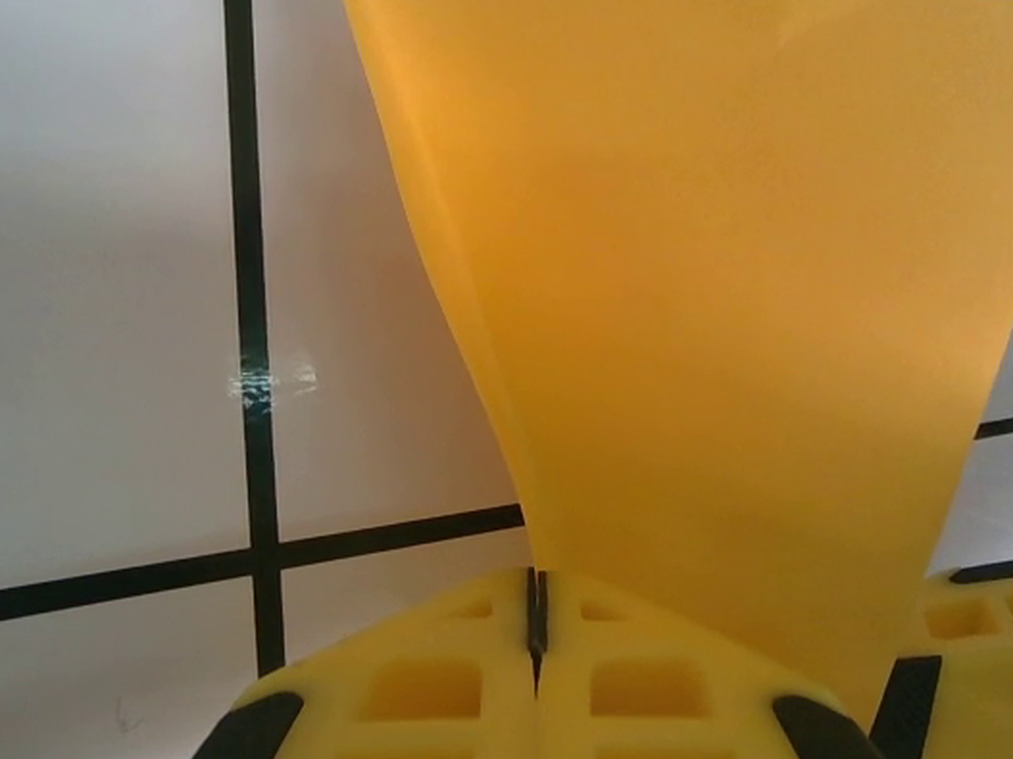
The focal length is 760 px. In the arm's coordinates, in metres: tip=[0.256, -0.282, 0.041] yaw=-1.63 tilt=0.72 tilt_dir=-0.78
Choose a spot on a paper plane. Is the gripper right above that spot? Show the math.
Paper plane: at (723, 252)
Going straight down, the gripper lands at: (433, 554)
Offset right in the image: about 0.043 m
Offset up in the image: about 0.050 m
Image right, in the arm's axes = (cos(yaw), sin(yaw)) = (cos(-1.63), sin(-1.63)) = (-0.059, -0.998)
Image up, in the arm's axes = (-sin(yaw), cos(yaw)) = (0.998, -0.059)
Move = offset right * image right + offset up * image up = 0.043 * (-0.059, -0.998) + 0.050 * (0.998, -0.059) = (0.047, -0.046) m
Goal = tip + move = (0.256, -0.282) + (0.047, -0.046) = (0.303, -0.328) m
Length of the move = sqrt(0.047^2 + (-0.046)^2) = 0.066 m
Lined up (within 0.02 m)? 0.066 >= 0.02, so no
